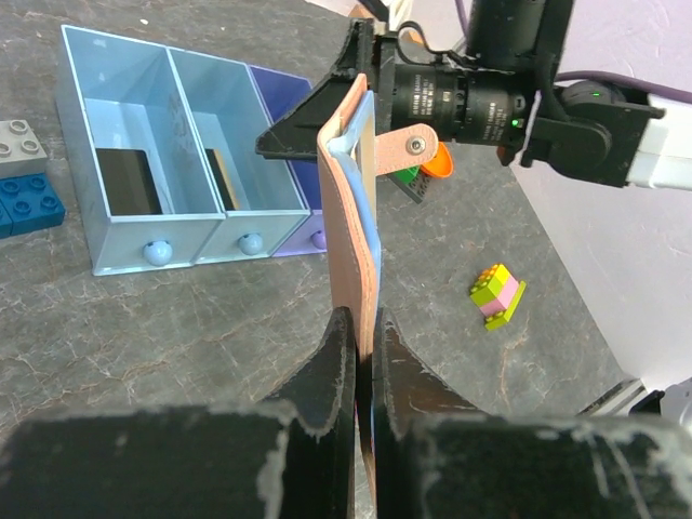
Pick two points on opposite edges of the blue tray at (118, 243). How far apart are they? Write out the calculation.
Actual span ≈ 18.2 cm
Edge pixels: (179, 49), (197, 264)
Apparent span = sqrt((197 - 179)^2 + (264 - 49)^2) = 216 px
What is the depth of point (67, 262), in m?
0.324
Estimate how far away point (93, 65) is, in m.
0.362
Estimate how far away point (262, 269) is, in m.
0.422
